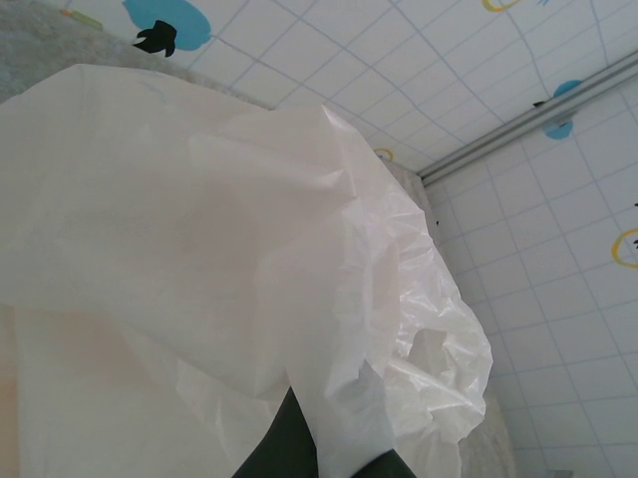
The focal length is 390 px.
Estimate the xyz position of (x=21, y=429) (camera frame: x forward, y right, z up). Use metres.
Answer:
(0.218, -0.167, -0.107)

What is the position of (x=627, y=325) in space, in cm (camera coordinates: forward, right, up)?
(63.8, 51.2, -13.9)

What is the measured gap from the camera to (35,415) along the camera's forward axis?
8.82 inches

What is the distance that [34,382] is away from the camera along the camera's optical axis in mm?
228

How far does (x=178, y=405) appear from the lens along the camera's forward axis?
257 millimetres

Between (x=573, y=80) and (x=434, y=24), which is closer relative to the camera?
(x=434, y=24)

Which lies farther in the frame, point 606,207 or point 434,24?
point 606,207

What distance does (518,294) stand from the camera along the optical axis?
0.751 meters

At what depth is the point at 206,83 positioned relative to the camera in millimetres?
494

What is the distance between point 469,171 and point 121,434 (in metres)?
0.796

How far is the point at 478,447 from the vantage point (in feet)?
1.931

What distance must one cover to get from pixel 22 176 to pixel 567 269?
2.599 feet

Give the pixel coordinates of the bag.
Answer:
(249, 259)

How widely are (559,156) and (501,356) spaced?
15.60 inches

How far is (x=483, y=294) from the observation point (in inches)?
31.27

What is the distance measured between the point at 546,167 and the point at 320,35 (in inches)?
20.65

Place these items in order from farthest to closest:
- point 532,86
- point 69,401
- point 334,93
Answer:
1. point 532,86
2. point 334,93
3. point 69,401

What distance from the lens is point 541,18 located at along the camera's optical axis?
20.83 inches
